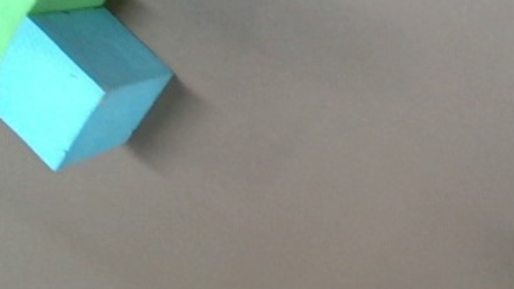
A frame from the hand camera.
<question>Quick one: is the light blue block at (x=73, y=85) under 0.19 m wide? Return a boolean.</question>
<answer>true</answer>
